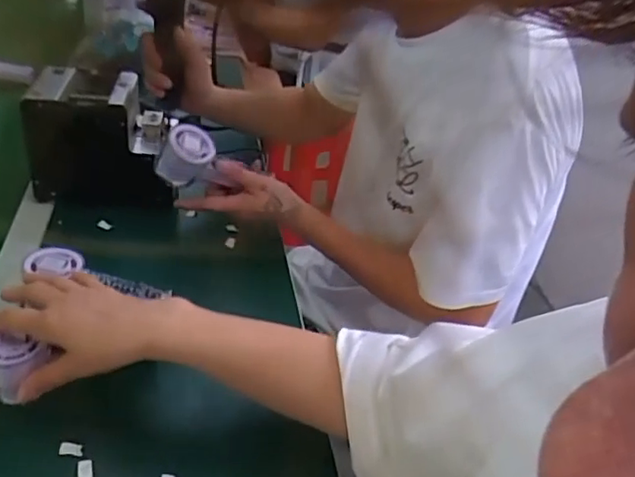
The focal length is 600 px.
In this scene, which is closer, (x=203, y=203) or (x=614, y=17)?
(x=614, y=17)

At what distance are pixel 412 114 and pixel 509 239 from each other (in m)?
0.184

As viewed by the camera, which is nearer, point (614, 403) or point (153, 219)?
point (614, 403)

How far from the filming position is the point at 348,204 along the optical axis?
0.936 meters

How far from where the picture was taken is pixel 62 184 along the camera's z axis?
2.638ft

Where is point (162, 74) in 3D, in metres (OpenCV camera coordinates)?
(-0.203, -0.214, 0.778)

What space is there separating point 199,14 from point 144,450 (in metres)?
1.467

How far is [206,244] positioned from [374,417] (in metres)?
0.447

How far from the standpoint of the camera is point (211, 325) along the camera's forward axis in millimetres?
501

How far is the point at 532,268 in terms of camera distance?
0.792 m

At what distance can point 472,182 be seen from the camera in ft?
2.020

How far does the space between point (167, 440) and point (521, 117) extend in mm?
454

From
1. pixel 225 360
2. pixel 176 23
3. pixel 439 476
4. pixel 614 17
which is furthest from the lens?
pixel 176 23

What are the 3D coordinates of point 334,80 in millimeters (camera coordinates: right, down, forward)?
(28, -258, 970)

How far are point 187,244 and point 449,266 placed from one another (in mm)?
356

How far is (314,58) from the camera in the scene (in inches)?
63.91

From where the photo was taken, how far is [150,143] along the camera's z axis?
806mm

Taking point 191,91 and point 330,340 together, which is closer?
point 330,340

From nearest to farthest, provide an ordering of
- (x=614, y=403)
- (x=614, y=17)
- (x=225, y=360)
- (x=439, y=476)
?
(x=614, y=403) → (x=439, y=476) → (x=225, y=360) → (x=614, y=17)

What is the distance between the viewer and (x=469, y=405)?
353mm

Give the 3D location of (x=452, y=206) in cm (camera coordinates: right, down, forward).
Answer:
(14.6, -3.5, 64.6)

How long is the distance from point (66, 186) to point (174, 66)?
0.717ft

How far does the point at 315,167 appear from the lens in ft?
7.395
